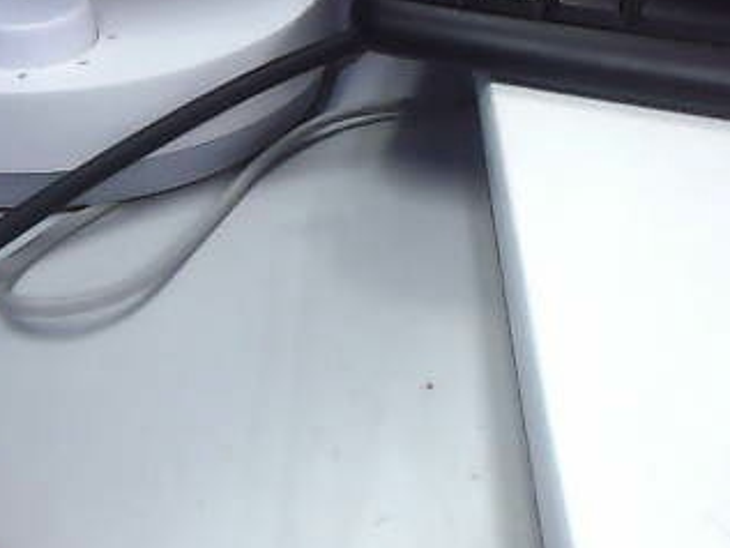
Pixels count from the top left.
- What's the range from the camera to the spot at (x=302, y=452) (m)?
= 0.266
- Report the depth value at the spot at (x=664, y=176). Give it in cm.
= 26.9
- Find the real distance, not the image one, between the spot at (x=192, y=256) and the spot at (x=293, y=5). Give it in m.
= 0.093
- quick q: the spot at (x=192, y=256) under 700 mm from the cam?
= Yep
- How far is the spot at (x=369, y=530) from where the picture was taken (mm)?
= 248
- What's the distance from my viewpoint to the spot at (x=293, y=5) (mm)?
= 348
